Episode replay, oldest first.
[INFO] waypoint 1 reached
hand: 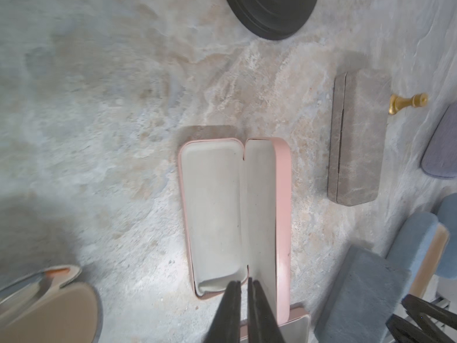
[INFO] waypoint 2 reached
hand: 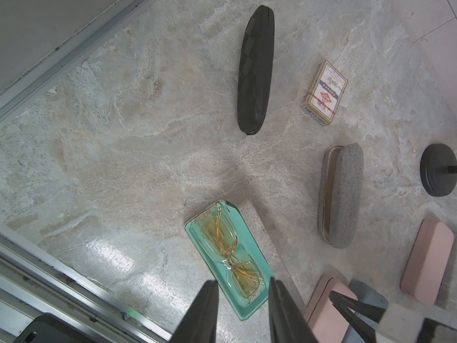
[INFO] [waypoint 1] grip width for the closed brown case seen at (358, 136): 73 mm
